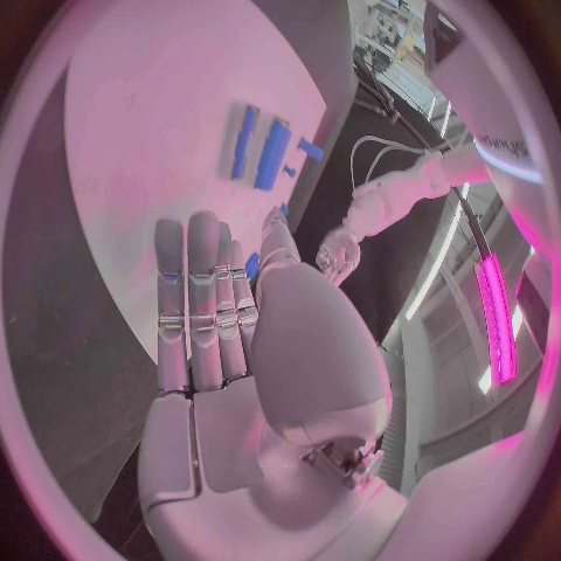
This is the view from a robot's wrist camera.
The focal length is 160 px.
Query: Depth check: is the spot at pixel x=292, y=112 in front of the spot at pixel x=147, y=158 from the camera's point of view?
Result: Nope
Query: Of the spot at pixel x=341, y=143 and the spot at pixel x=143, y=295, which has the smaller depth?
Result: The spot at pixel x=143, y=295
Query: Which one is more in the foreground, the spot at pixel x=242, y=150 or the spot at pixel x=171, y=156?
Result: The spot at pixel x=171, y=156
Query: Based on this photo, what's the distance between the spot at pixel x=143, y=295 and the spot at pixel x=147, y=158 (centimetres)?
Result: Around 8.9 cm
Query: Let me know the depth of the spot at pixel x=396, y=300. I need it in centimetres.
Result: Around 91.0 cm
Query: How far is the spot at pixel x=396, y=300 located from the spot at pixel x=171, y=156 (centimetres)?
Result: Around 125.1 cm
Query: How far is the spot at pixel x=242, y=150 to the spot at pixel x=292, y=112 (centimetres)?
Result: Around 11.3 cm
